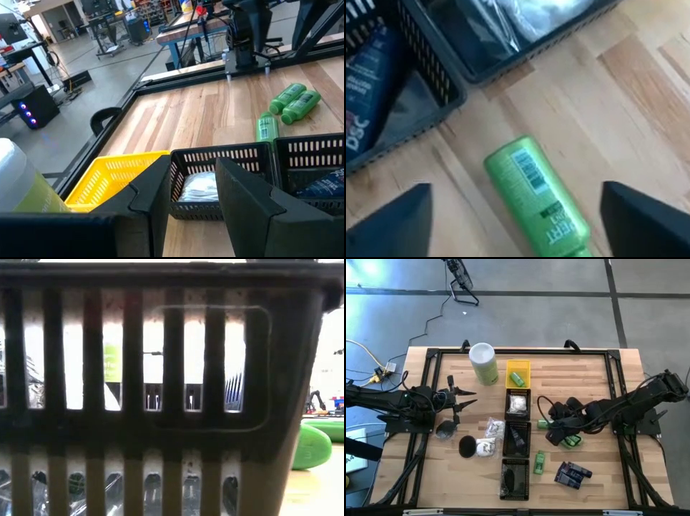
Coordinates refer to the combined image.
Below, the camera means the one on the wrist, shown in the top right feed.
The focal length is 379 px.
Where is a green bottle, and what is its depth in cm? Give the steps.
Pixel: (541, 204)
Opposite edges: (520, 227), (570, 197)
Size in the image = √((570 - 520)² + (227 - 197)²) = 58 px
True size ≈ 3.7 cm
Distance from the camera = focal length × true size / size in the image = 379 × 3.7 / 58 = 24.2 cm
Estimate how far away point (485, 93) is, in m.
0.287
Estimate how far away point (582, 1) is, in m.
0.281
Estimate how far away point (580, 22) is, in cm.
25.0
